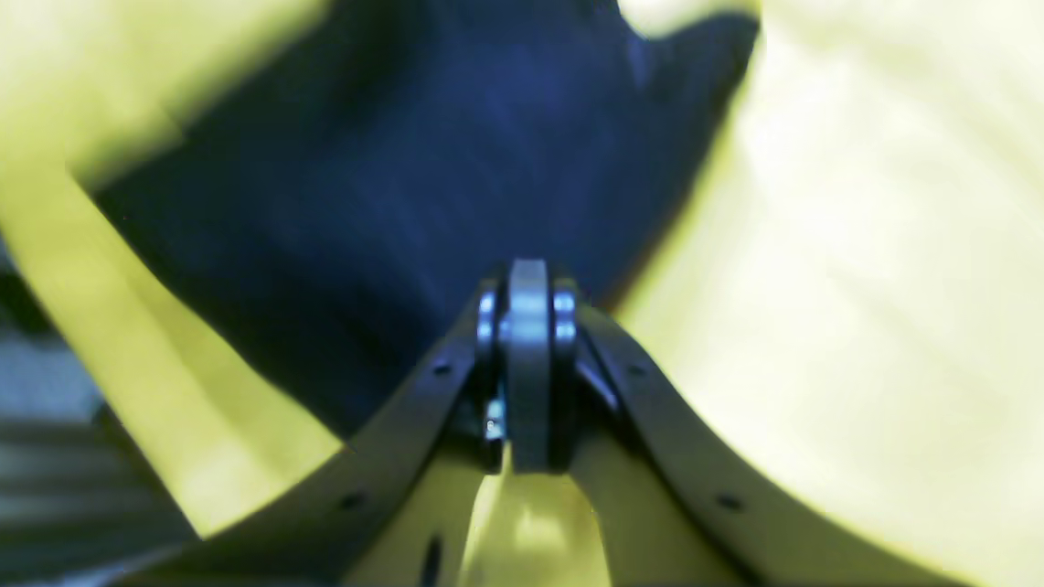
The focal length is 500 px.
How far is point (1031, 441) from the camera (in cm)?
23.4
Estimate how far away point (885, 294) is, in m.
0.25
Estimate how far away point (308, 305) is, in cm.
24.3
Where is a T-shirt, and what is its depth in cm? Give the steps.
Position in the image: (407, 213)
Endpoints: (228, 341), (625, 21)
Span in the image = √((625 − 228)² + (341 − 21)²) = 510 px
Real span ≈ 26.8 cm
Distance = focal length × real span ÷ span in the image = 500 × 26.8 ÷ 510 = 26.3 cm
